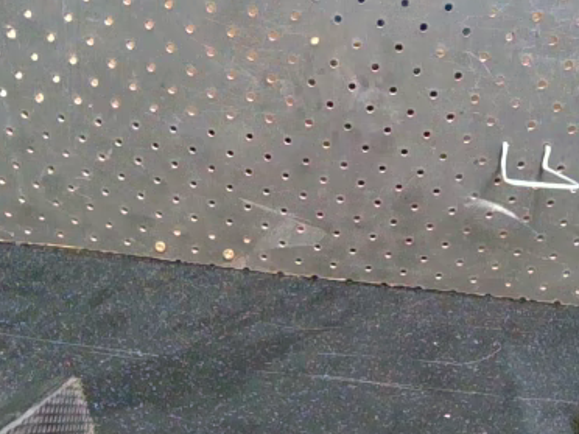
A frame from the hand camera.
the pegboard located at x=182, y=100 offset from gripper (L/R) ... 107 mm to the left
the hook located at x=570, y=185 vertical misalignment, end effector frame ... 54 mm down
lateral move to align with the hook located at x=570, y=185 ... 150 mm to the right
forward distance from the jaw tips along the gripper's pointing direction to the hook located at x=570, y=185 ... 246 mm
